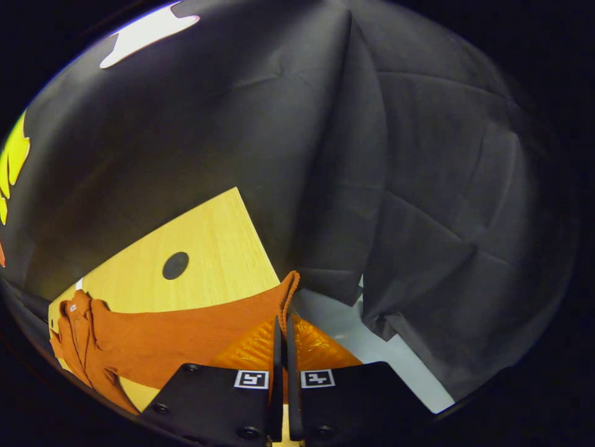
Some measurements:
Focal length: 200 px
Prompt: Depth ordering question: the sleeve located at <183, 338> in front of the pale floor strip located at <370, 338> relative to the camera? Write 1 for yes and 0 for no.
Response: 1

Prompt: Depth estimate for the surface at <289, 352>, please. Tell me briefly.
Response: From the lens, the surface at <289, 352> is about 8.5cm away.

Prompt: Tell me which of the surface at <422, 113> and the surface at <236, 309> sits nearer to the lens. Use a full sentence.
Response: The nearer to the camera, of the surface at <422, 113> and the surface at <236, 309>, is the surface at <236, 309>.

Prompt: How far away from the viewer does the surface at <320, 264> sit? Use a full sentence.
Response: Along the camera's viewing axis, the surface at <320, 264> is 67.3cm out.

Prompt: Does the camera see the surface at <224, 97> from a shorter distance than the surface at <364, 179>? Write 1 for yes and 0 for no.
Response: 1

